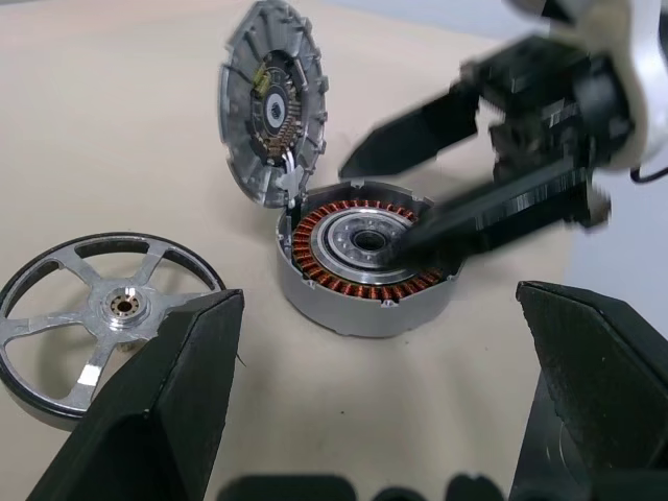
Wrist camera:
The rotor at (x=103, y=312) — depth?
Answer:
about 0.147 meters
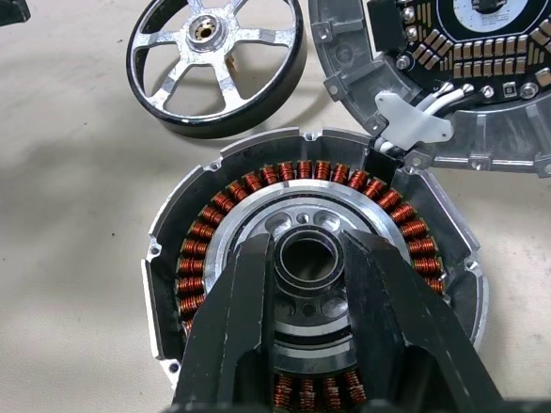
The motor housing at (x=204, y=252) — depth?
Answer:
about 0.111 meters
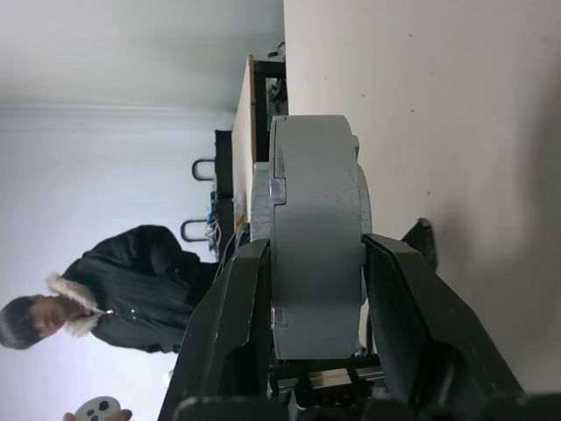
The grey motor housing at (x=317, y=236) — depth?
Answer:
about 0.093 meters
